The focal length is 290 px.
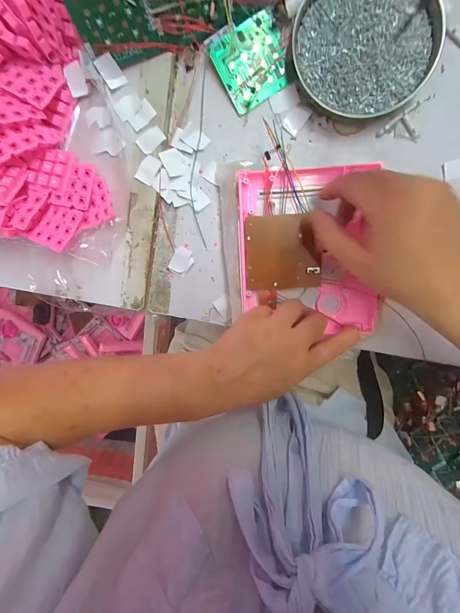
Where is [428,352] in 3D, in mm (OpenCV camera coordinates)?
(224, 52, 324)

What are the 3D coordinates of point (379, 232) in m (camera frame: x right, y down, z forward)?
(0.104, -0.052, 0.200)

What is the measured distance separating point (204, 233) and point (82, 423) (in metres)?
0.226

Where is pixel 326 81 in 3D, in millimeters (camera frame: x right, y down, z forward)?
(98, -229, 293)

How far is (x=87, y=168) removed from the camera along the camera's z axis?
0.316m

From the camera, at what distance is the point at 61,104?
311mm

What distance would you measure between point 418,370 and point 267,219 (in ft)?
1.988

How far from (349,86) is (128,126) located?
0.236 meters

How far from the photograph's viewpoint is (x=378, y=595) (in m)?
0.166

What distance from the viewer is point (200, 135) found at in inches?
12.49

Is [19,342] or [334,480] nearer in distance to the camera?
[334,480]

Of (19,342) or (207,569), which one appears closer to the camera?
(207,569)

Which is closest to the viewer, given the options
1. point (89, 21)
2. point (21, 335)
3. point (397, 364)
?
point (89, 21)

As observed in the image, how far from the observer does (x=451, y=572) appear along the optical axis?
17.4 centimetres

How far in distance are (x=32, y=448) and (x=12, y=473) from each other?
2.7 cm

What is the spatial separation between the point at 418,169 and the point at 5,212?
42.8 cm

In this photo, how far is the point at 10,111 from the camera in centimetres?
28.3

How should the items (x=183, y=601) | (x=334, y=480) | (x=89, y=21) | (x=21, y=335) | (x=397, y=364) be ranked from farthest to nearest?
1. (x=21, y=335)
2. (x=397, y=364)
3. (x=89, y=21)
4. (x=334, y=480)
5. (x=183, y=601)

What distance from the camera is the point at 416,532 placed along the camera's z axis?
0.193 m

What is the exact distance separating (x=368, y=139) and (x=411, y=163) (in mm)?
52

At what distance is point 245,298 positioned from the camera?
300 millimetres

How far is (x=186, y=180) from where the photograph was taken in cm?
32.2
